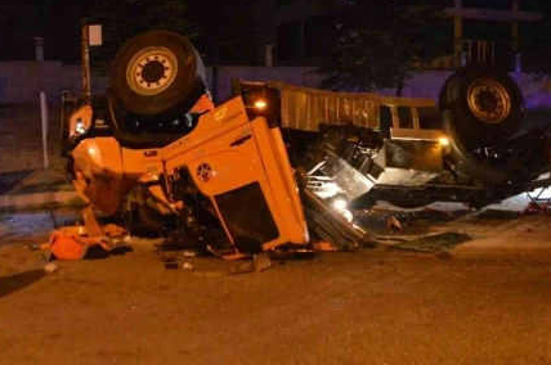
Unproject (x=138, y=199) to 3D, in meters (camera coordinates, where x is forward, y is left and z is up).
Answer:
(8.94, 1.53, -0.19)

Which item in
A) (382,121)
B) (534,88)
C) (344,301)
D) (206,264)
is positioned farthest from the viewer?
(534,88)

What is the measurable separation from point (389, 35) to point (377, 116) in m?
10.2

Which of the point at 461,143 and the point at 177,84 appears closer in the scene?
the point at 177,84

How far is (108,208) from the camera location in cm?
924

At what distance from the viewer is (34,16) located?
29505 millimetres

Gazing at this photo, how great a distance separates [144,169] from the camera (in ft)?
29.1

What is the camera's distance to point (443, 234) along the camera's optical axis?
996 centimetres

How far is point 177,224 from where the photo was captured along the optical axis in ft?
28.7

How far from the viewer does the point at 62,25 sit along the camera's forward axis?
34.0 m

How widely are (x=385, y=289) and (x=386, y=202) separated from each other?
4.23m

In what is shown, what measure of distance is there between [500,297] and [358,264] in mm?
1689

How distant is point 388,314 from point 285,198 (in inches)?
77.0

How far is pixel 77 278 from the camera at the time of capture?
7541mm

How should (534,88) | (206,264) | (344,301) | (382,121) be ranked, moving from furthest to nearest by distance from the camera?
(534,88)
(382,121)
(206,264)
(344,301)

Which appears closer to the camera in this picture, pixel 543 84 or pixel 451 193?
pixel 451 193

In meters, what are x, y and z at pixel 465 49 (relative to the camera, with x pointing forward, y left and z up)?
(35.34, -8.27, 5.82)

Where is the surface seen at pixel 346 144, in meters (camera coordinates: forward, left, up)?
(9.90, -0.87, 0.47)

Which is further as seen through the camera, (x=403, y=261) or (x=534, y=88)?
(x=534, y=88)

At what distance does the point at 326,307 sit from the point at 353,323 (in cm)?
45

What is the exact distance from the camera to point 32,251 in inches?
349

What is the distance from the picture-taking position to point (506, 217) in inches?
441

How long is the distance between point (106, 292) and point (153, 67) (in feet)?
9.79
